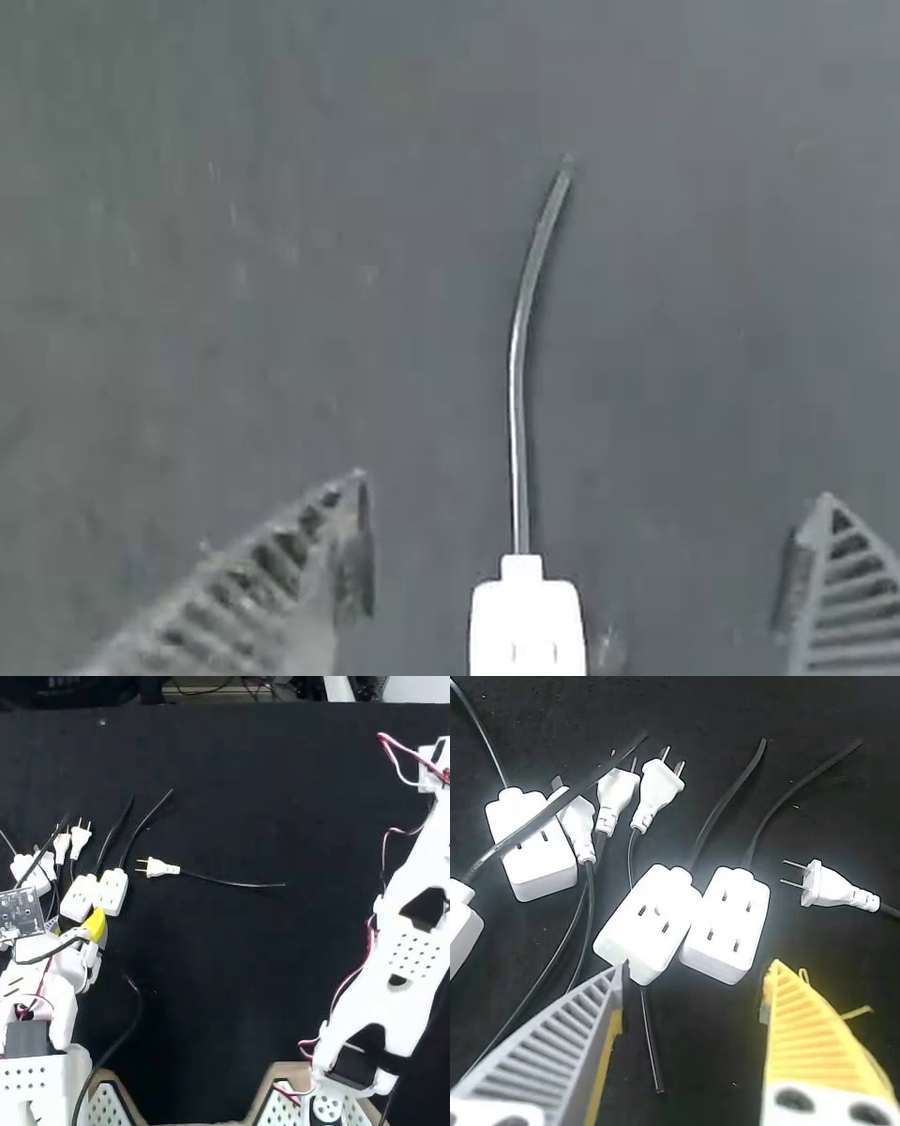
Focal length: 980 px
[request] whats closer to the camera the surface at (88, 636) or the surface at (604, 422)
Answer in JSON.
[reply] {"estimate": "surface at (88, 636)"}
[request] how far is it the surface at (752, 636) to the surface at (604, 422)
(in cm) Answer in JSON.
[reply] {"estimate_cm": 8.3}
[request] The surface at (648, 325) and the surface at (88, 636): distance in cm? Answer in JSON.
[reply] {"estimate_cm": 19.9}
